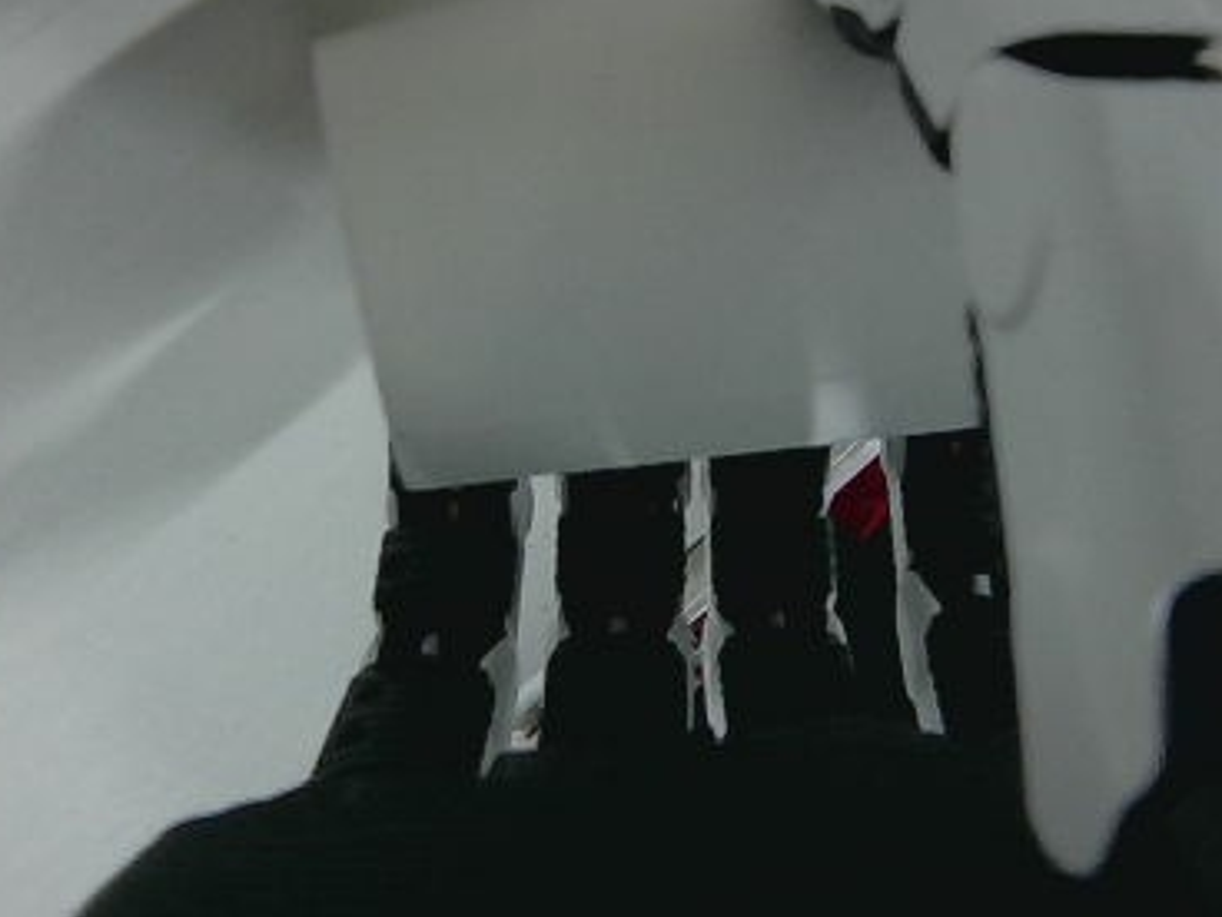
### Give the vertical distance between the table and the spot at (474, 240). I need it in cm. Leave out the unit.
4.5

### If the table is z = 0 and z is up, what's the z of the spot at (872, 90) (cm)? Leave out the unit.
6.4

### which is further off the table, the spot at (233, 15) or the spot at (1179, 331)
spot at (1179, 331)

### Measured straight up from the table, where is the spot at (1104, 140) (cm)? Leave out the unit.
9.0

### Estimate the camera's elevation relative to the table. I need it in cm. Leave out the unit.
10.7

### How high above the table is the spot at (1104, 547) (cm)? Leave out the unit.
10.6

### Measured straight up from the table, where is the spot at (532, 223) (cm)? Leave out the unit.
4.9

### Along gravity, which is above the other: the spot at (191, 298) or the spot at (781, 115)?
spot at (781, 115)

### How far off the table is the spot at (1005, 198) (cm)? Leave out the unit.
8.8

